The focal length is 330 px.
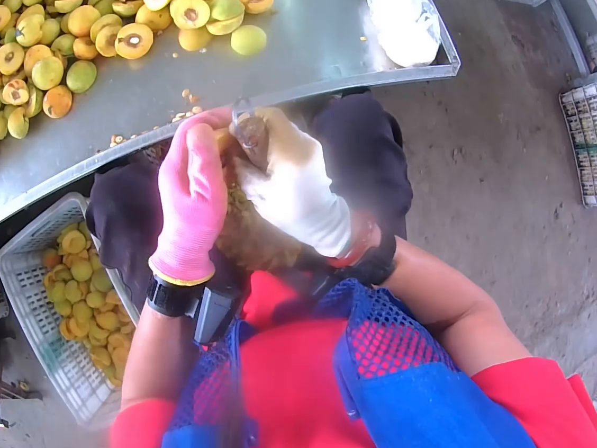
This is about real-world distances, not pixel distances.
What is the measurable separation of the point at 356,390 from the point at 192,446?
122 mm

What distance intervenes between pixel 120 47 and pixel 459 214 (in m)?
1.013

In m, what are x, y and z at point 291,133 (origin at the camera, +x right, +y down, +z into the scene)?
(-0.006, -0.072, 0.254)

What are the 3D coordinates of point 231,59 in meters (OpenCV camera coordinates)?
(-0.113, -0.282, 0.498)

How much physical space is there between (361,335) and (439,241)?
805 millimetres

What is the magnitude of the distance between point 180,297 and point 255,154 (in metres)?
0.151

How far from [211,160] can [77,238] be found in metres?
0.726

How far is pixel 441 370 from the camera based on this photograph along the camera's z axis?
19.7 centimetres

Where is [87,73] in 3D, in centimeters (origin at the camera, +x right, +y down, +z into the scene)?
(-38.6, -28.6, 45.9)

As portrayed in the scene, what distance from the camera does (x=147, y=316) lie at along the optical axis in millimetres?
300

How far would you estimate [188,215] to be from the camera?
0.264 m

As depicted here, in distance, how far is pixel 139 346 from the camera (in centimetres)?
30.0

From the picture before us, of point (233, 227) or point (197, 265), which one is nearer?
point (197, 265)

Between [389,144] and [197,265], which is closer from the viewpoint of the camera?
[197,265]

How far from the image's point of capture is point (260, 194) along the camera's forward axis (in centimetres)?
27.7

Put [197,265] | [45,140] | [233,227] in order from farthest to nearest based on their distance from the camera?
[233,227] → [45,140] → [197,265]

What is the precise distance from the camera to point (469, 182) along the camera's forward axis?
0.976 m

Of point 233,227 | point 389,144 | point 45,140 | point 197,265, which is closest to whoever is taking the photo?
point 197,265

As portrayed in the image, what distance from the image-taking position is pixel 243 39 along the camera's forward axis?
0.485m

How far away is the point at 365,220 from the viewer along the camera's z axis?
30.6cm

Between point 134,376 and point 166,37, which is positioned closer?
point 134,376

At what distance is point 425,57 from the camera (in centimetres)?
48.9

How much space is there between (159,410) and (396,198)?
383mm
